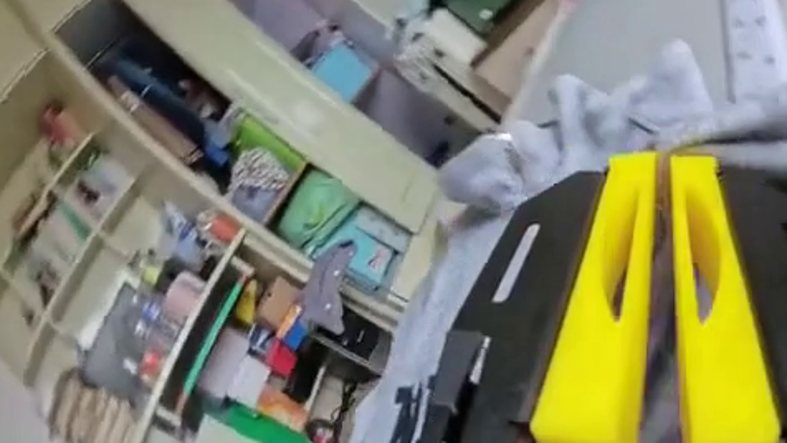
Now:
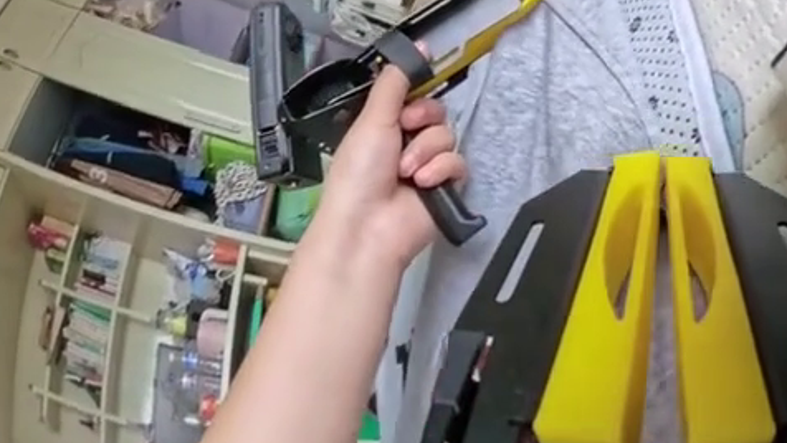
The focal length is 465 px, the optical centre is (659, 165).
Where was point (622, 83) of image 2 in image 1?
hidden
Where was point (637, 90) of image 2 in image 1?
hidden
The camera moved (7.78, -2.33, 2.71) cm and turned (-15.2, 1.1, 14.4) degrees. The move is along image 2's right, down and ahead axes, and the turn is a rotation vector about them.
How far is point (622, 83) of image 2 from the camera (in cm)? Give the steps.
Match in image 1: hidden, so can't triangulate
Depth by eye ≈ 33.2 cm
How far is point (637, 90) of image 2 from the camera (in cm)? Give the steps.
Match in image 1: hidden, so can't triangulate
Depth by eye ≈ 32.5 cm
